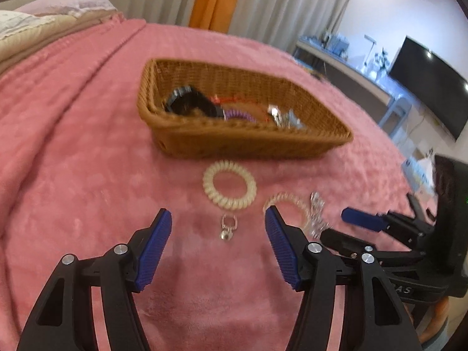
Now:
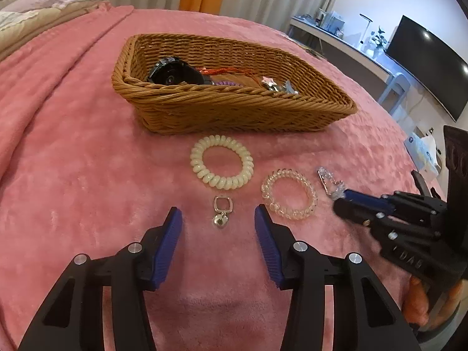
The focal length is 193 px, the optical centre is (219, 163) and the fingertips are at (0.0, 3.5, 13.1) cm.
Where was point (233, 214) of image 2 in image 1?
[237, 231]
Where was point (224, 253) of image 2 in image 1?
[229, 262]
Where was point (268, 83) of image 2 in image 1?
[273, 111]
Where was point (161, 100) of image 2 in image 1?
[181, 132]
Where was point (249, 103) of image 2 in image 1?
[256, 136]
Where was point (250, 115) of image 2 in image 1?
[256, 144]
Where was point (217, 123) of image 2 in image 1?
[226, 150]
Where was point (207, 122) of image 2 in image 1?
[217, 149]
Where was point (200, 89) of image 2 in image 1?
[214, 124]
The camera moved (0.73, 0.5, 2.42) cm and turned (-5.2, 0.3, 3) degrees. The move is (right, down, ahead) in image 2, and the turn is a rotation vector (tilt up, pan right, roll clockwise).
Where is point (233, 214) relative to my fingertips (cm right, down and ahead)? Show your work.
Match in image 1: (237, 231)
Lens distortion: small
Without the rotation = (237, 231) rotated by (5.2, -0.3, -3) degrees = (238, 211)
Disparity in x = 238 − 233 = 5 px, too small to triangulate
Depth by eye ≈ 13.6 cm
Right of the camera = (x − centre x) × depth ÷ focal length = (233 − 219) × 13.6 ÷ 193 = 1.0 cm
Down from the camera = (y − centre y) × depth ÷ focal length = (214 − 163) × 13.6 ÷ 193 = 3.6 cm
From the fingertips = (right, down, depth) − fingertips = (1.0, 3.6, 13.6) − (0.0, 3.5, 13.1) = (1.0, 0.1, 0.5) cm
Would the fingertips close on that exact spot? yes
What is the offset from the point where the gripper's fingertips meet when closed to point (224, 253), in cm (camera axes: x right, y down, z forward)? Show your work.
Match in image 1: (229, 262)
Lens distortion: too large to triangulate
Depth by eye ≈ 11.5 cm
Right of the camera ≈ 0.3 cm
Down from the camera ≈ 5.8 cm
From the fingertips = (right, down, depth) − fingertips = (0.3, 5.8, 11.5) − (0.0, 3.5, 13.1) = (0.3, 2.3, -1.6) cm
Would the fingertips close on that exact spot? no
